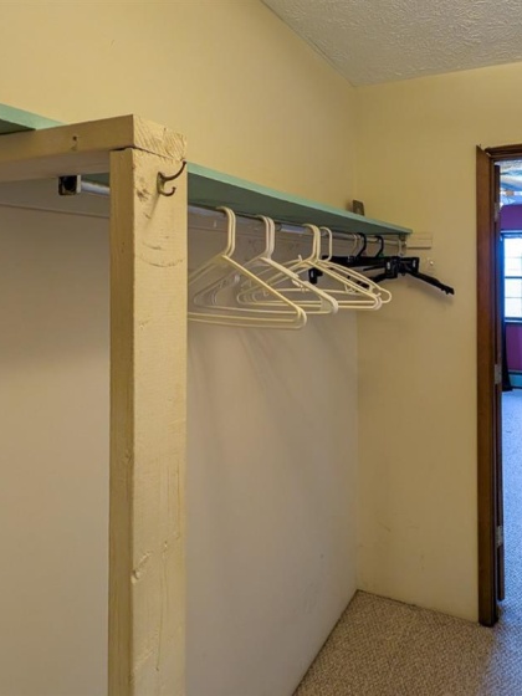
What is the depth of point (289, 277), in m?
1.387
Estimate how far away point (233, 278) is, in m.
1.364
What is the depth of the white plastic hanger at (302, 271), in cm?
155.7
